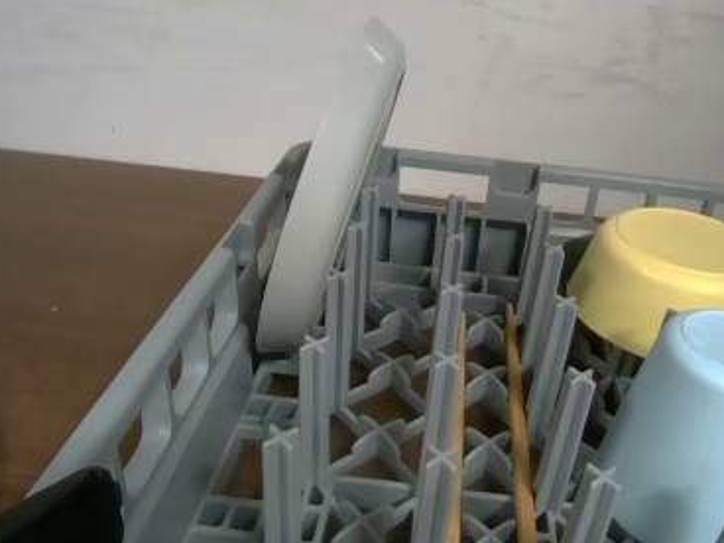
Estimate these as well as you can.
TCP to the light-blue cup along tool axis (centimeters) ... 11.8
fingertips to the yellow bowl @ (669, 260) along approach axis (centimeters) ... 23.5
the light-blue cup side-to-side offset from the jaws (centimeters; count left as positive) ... -10.4
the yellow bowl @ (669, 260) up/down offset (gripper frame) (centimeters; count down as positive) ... 6.3
